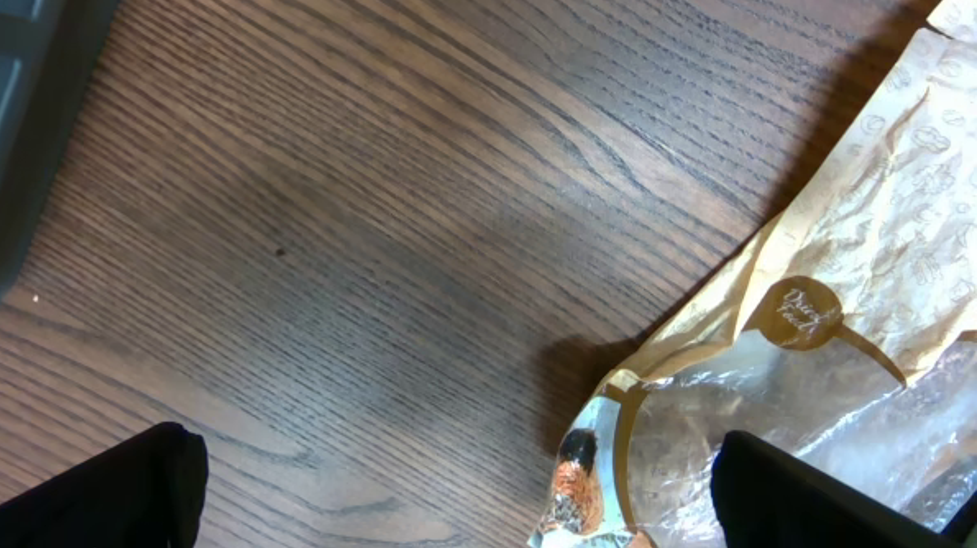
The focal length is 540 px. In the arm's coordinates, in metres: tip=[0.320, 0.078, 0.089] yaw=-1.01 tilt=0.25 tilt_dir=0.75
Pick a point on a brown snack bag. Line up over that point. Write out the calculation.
Brown snack bag: pixel (815, 355)
Spot straight below the gripper: (465, 303)
Gap right in the image ≈ 0.106 m
Gap up in the image ≈ -0.005 m
Image right, in the arm's axes = (cos(yaw), sin(yaw)) = (cos(-1.01), sin(-1.01)) = (0.532, -0.847)
Image up, in the arm's axes = (-sin(yaw), cos(yaw)) = (0.847, 0.532)
Move = gap right * image right + gap up * image up = 0.106 * (0.532, -0.847) + (-0.005) * (0.847, 0.532) = (0.052, -0.092) m
New position = tip + move = (0.320, 0.078) + (0.052, -0.092) = (0.372, -0.014) m
Length of the move = sqrt(0.052^2 + (-0.092)^2) = 0.106 m
Lined up before moving (within 0.02 m)? 0.106 >= 0.02, so no
